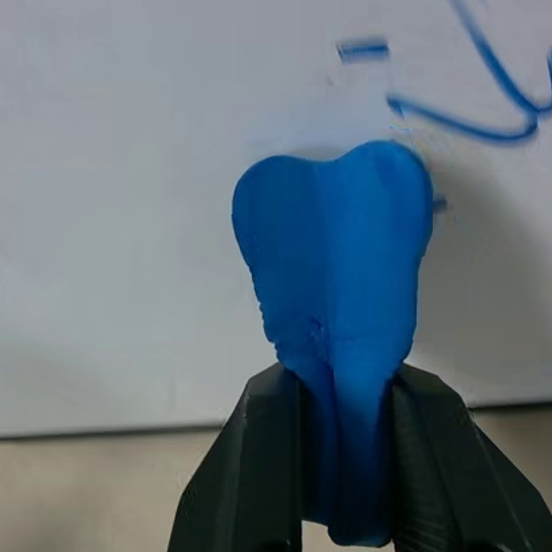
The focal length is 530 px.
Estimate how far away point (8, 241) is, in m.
0.114
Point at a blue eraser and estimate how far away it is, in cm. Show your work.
Location: (331, 233)
Edges: (332, 161), (332, 539)
Apparent size = 539 − 161 = 378 px
Actual size ≈ 6.1 cm
Distance from the camera = focal length × actual size ÷ apparent size = 530 × 6.1 ÷ 378 = 8.6 cm
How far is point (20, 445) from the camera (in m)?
0.198
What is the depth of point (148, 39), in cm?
7.9
